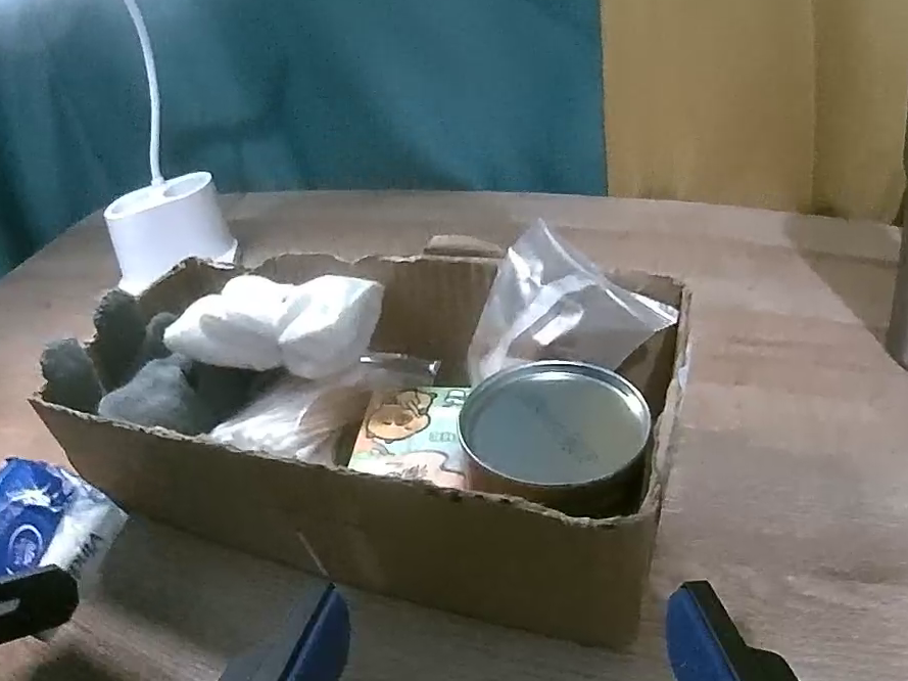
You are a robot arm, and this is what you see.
The photo places the box at pixel <484, 556> at a depth of 17 cm.
Measured across, the can comes to 5 cm.
The can lies at roughly 17 cm from the camera.
